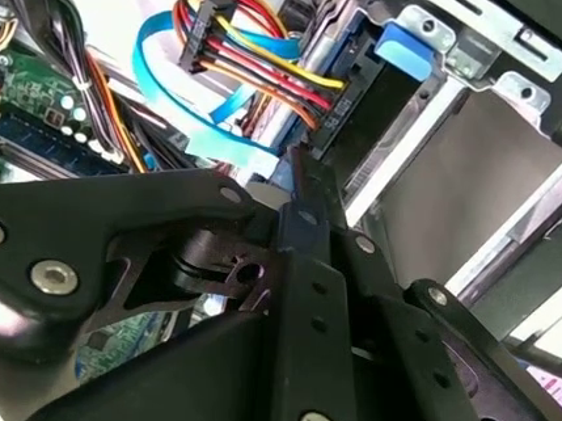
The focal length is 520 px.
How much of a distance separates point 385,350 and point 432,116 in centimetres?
9.0

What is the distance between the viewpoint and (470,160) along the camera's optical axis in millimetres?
249

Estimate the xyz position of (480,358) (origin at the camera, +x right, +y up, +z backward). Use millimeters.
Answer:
(42, -31, -110)

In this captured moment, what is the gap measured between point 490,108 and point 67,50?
20.3 cm

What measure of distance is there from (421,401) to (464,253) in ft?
0.483

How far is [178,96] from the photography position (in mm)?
322

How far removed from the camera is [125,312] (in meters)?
0.103

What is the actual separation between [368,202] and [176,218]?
0.301 feet

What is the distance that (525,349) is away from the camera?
405 millimetres

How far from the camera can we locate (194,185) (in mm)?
112

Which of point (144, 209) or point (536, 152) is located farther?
point (536, 152)

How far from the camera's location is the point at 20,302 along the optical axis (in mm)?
66

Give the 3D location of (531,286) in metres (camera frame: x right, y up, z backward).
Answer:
(0.080, -0.024, -0.167)

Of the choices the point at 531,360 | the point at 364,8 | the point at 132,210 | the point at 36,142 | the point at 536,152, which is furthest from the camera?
the point at 531,360

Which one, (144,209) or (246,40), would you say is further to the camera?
(246,40)

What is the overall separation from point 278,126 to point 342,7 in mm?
52

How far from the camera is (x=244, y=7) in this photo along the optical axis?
0.180 metres

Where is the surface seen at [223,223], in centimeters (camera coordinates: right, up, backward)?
(-1.2, -0.3, -11.2)

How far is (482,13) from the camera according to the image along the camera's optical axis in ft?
0.439

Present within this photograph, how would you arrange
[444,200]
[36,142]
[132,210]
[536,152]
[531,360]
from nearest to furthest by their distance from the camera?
1. [132,210]
2. [536,152]
3. [444,200]
4. [36,142]
5. [531,360]

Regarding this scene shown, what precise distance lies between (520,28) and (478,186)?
0.106 m

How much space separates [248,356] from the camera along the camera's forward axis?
82mm

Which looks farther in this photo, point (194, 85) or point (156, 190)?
point (194, 85)
